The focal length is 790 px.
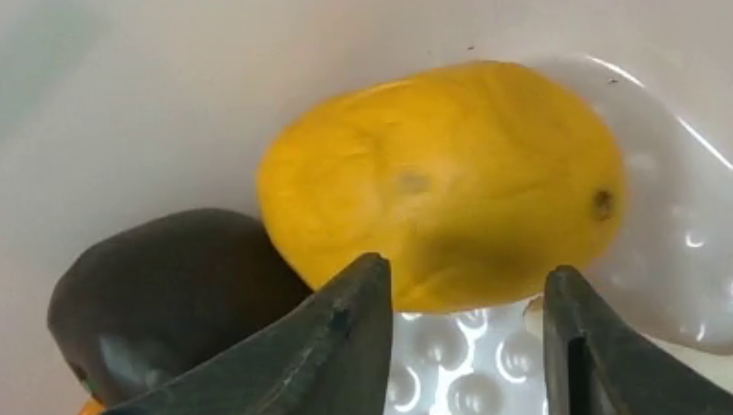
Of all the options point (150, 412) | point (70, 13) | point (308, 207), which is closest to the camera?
point (150, 412)

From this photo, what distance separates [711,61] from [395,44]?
0.268 ft

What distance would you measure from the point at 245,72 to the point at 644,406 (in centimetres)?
13.1

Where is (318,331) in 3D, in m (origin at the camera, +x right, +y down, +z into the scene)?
(-0.006, 0.017, 0.108)

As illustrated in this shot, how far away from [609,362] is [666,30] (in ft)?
0.427

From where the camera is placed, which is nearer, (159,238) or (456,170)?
(456,170)

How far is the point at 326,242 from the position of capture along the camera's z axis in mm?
169

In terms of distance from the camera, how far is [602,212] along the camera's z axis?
166 millimetres

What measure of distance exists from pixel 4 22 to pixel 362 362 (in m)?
0.085

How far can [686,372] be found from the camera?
0.086m

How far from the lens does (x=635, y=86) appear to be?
20.0 cm

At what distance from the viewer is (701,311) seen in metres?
0.185

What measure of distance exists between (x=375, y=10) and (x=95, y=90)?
6.4 cm

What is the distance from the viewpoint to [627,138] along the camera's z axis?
0.650 feet

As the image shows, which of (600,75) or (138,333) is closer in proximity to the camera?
(138,333)

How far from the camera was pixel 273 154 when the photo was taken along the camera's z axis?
181mm

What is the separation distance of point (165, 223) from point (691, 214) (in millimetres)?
129

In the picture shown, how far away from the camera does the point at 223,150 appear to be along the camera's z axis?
0.198 metres

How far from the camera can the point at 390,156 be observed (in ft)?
0.519

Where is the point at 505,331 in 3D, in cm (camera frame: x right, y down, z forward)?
(3.8, 3.3, 20.8)

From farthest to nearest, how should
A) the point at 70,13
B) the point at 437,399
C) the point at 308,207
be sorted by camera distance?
1. the point at 437,399
2. the point at 308,207
3. the point at 70,13

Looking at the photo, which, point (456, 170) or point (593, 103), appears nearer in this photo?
point (456, 170)

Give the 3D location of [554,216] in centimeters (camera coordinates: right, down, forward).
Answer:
(3.9, 0.2, 15.8)
